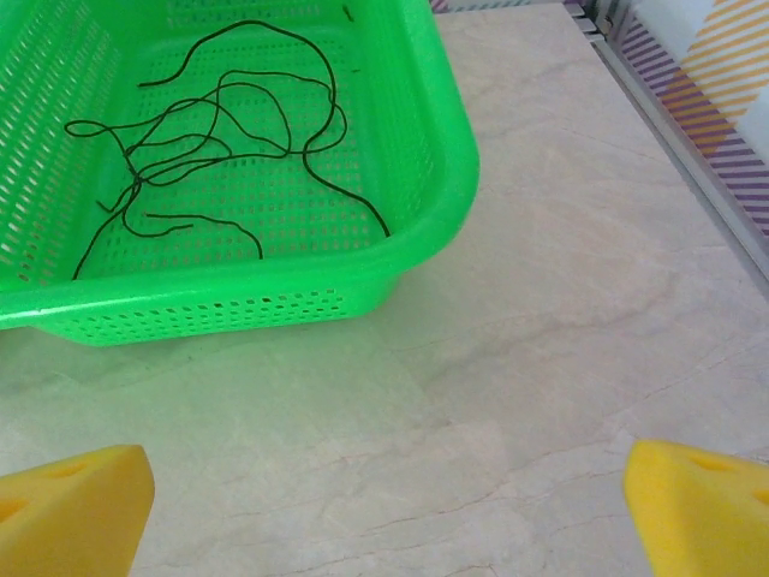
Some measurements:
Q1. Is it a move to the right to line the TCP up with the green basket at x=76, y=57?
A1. Nope

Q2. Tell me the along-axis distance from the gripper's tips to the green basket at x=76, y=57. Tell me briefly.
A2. Roughly 12.0 inches.

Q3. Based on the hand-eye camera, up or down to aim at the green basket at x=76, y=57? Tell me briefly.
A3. Up in the wrist-cam view.

